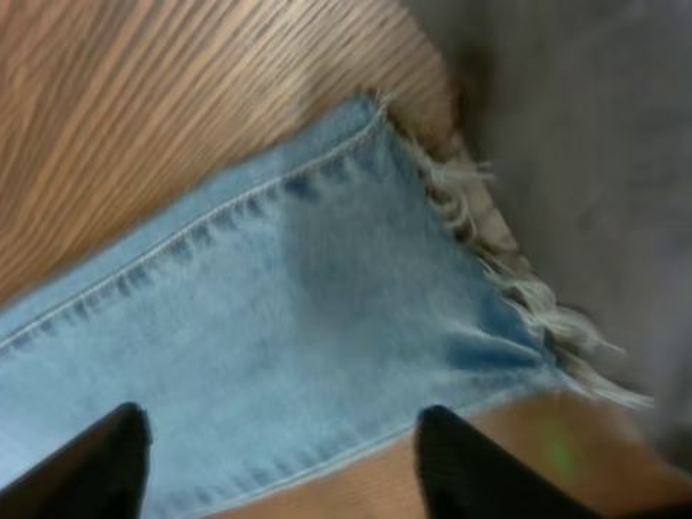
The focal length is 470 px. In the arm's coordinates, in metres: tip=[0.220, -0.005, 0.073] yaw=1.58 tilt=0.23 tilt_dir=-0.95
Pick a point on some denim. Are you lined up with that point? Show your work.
Denim: at (290, 315)
Going straight down, the gripper lands at: (328, 232)
Error right in the image ≈ -0.012 m
Error up in the image ≈ -0.039 m
Image right, in the arm's axes = (cos(yaw), sin(yaw)) = (cos(1.58), sin(1.58)) = (-0.009, 1.000)
Image up, in the arm's axes = (-sin(yaw), cos(yaw)) = (-1.000, -0.009)
Move = error right × image right + error up × image up = -0.012 × (-0.009, 1.000) + (-0.039) × (-1.000, -0.009) = (0.039, -0.012) m
New position = tip + move = (0.220, -0.005) + (0.039, -0.012) = (0.259, -0.017) m
Length of the move = √(0.039² + (-0.012)²) = 0.041 m
Lined up (within 0.02 m)? 0.041 ≥ 0.02, so no
